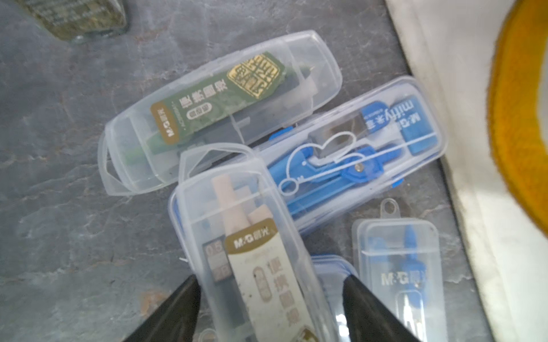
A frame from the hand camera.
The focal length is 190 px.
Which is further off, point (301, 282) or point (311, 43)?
Point (311, 43).

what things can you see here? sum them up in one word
cases

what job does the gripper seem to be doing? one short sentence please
it seems to be picking up a clear plastic case from a pile.

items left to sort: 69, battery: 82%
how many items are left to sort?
69 items left

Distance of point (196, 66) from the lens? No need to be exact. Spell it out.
Five inches.

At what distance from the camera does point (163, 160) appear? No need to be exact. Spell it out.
Four inches.

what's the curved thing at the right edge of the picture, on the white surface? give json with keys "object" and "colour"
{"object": "curved band", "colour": "yellow-orange"}

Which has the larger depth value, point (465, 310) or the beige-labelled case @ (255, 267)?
Point (465, 310).

